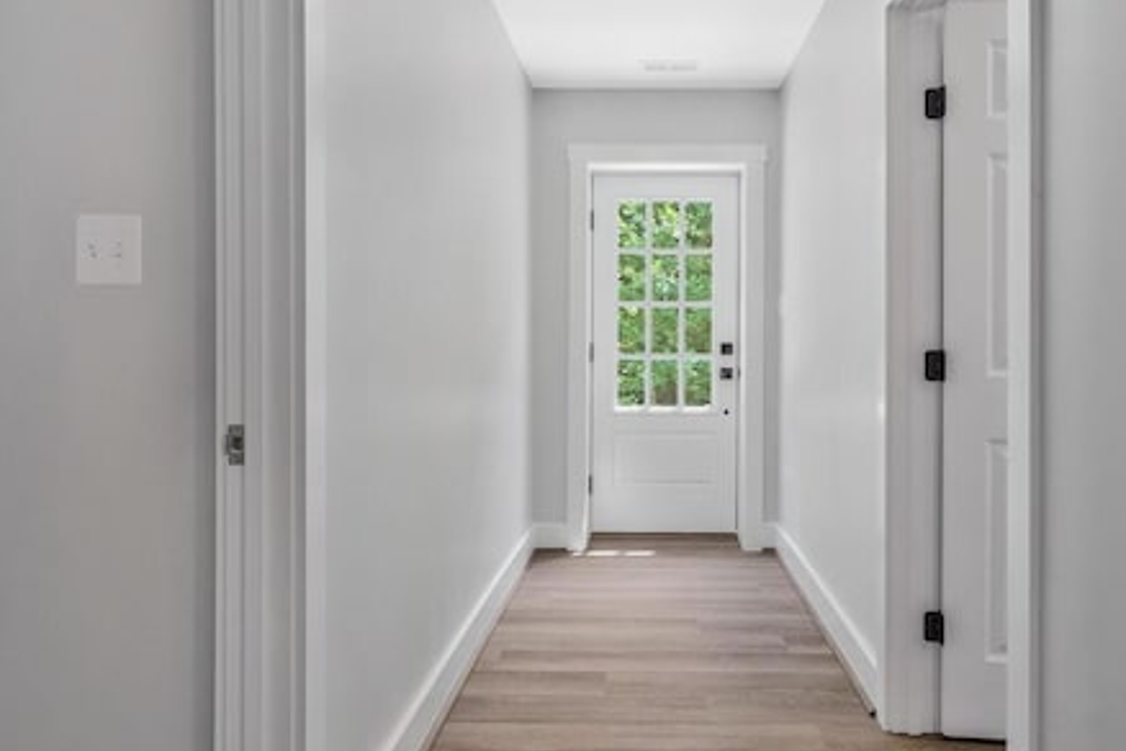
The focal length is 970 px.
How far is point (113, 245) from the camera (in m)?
1.713
